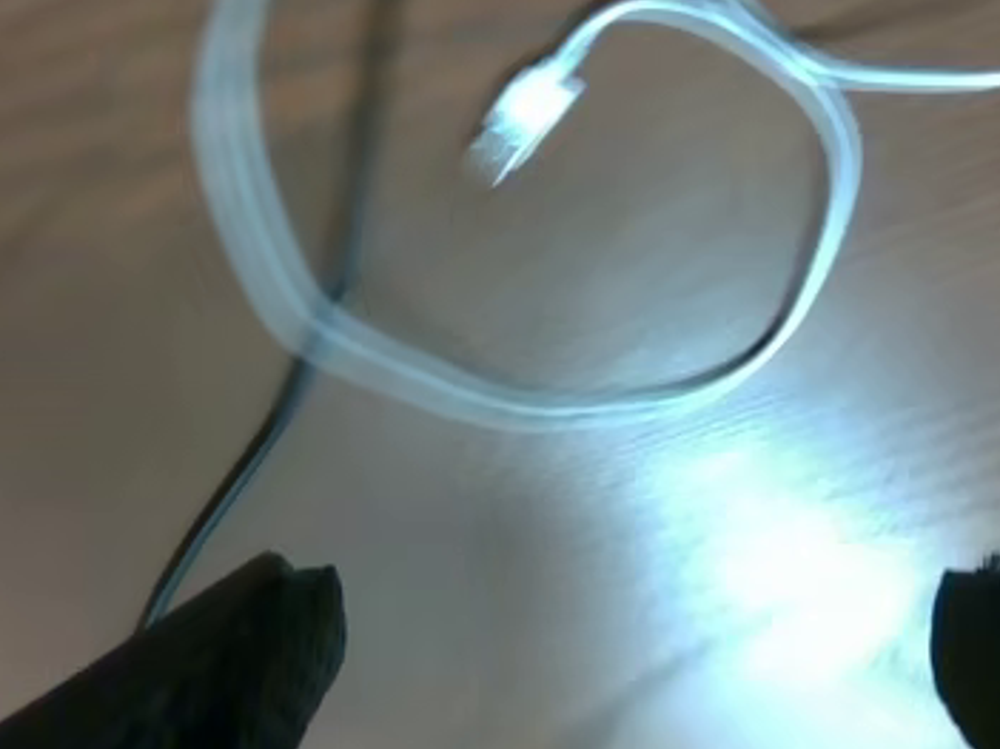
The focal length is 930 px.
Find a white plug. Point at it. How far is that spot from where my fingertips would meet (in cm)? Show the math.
Where the fingertips would meet: at (633, 610), depth ~ 9.5 cm
White plug: at (537, 98), depth ~ 24.3 cm
Ahead = object depth - fingertip depth = 24.3 - 9.5 = 14.8 cm
Right of the fingertips ~ -2.7 cm
Down from the fingertips ~ -8.2 cm
Straight-line distance = sqrt(ahead**2 + right**2 + down**2) = sqrt(14.8**2 + (-2.7)**2 + (-8.2)**2) = 17.1 cm
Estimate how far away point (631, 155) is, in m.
0.249
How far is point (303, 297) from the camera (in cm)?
24.8
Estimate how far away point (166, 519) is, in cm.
25.9
